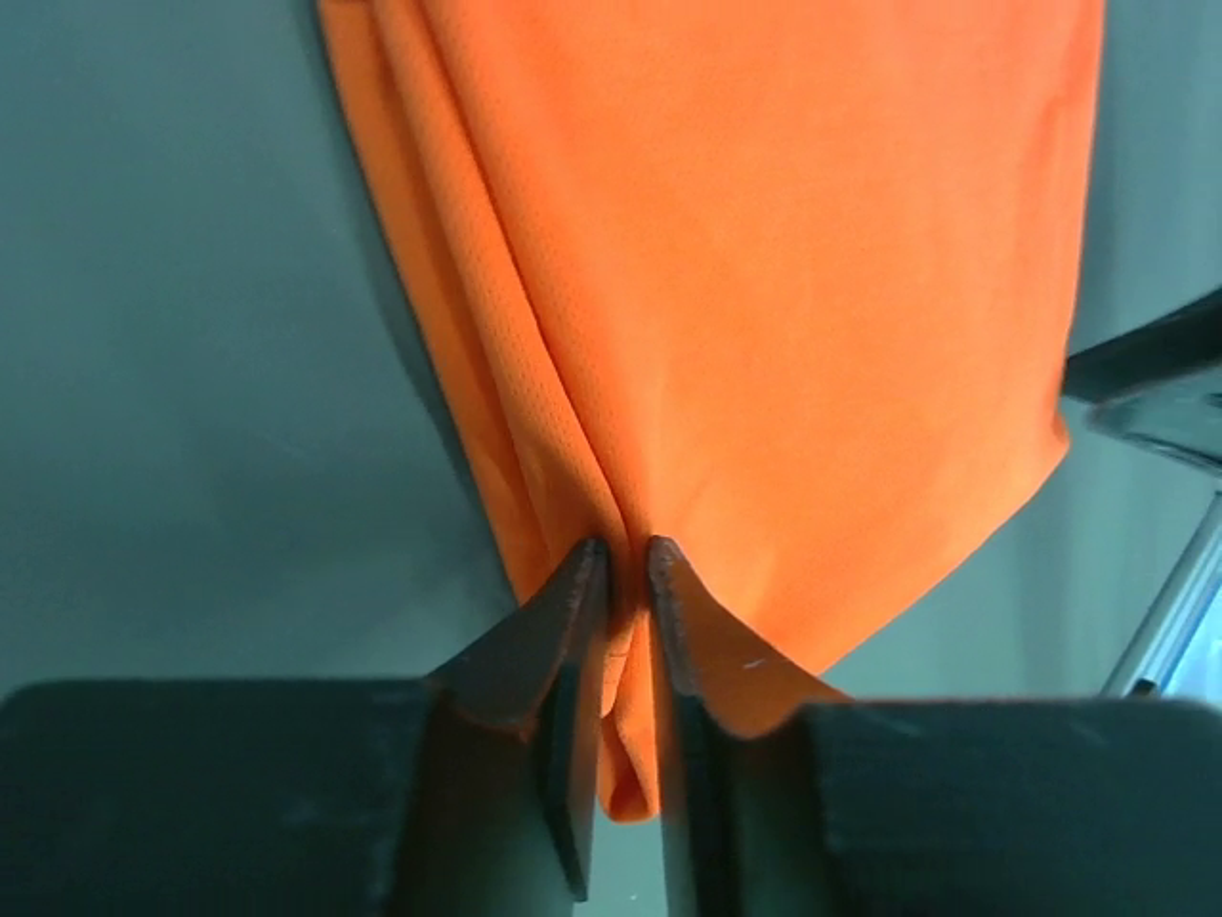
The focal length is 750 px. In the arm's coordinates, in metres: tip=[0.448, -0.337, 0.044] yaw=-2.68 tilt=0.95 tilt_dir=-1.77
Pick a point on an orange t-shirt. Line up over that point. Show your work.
Orange t-shirt: pixel (736, 258)
Spot straight below the gripper: (565, 534)
Error right in the picture: about 0.034 m
Error up in the picture: about 0.059 m
Picture right, in the arm's axes = (cos(yaw), sin(yaw)) = (cos(-2.68), sin(-2.68)) = (-0.895, -0.445)
Picture up, in the arm's axes = (-sin(yaw), cos(yaw)) = (0.445, -0.895)
Move = error right * picture right + error up * picture up = 0.034 * (-0.895, -0.445) + 0.059 * (0.445, -0.895) = (-0.004, -0.068) m
Target = tip + move = (0.448, -0.337) + (-0.004, -0.068) = (0.444, -0.405) m
Distance to move = sqrt((-0.004)^2 + (-0.068)^2) = 0.068 m
Lined up to begin with (within 0.02 m)? 0.068 >= 0.02, so no
